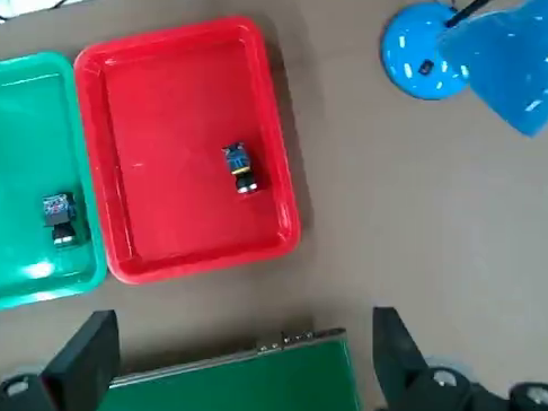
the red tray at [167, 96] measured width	259 millimeters
